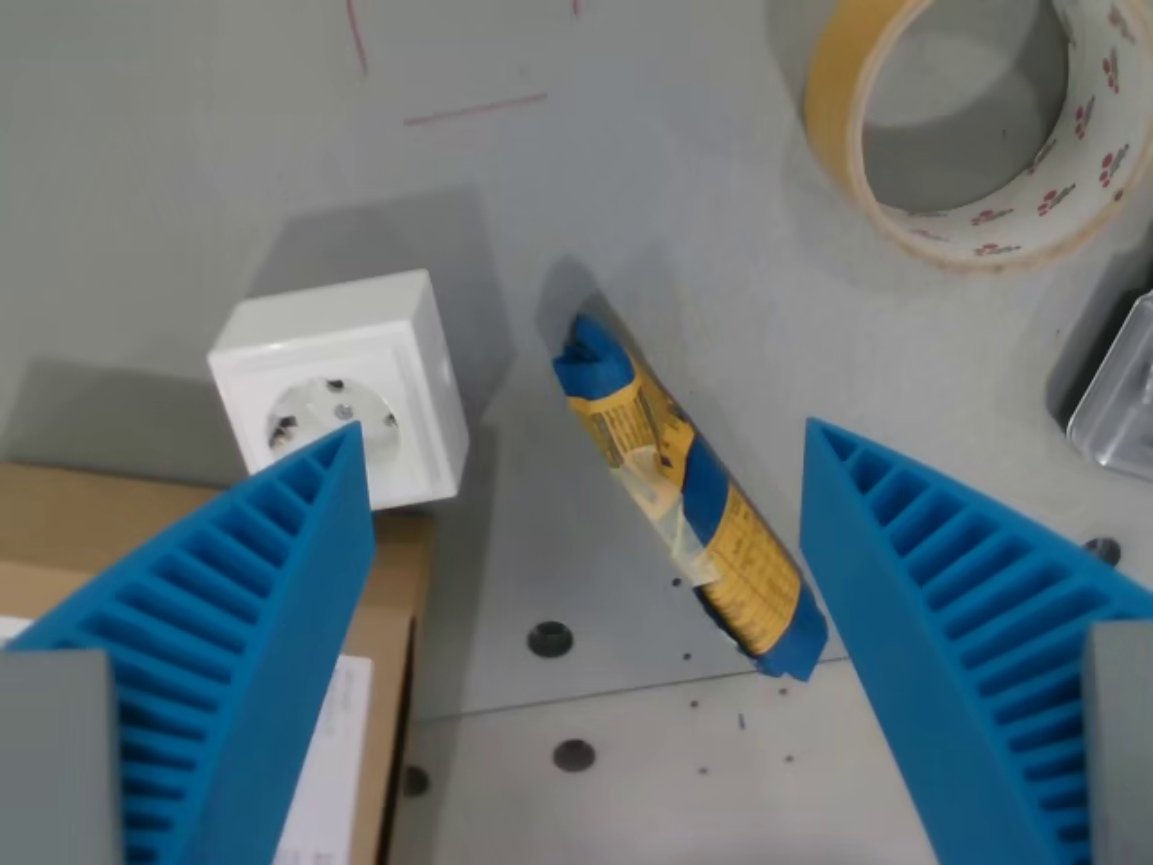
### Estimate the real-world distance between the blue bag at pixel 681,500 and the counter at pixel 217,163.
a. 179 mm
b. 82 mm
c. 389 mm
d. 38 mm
a.

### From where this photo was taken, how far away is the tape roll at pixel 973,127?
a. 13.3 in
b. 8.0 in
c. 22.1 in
a.

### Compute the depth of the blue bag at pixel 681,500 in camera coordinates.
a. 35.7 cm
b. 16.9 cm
a.

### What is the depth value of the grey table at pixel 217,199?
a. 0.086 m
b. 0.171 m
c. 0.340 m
c.

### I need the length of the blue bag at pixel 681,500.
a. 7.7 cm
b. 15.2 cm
b.

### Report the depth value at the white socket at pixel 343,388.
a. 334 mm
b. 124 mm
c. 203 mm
a.

